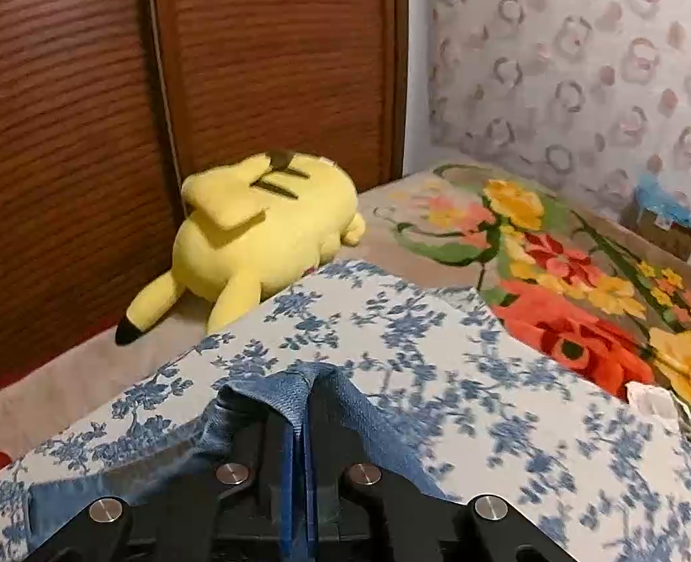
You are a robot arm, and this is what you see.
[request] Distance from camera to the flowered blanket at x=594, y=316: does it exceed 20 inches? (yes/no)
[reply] yes
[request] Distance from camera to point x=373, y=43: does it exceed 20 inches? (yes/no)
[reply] yes
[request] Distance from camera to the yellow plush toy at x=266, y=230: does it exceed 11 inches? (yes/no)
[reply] yes
